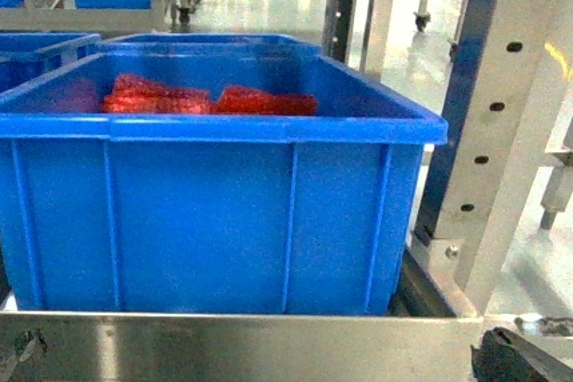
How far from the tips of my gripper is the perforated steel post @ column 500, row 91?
43.8 cm
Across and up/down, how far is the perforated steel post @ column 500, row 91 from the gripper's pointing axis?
right by 22.9 cm, down by 5.7 cm
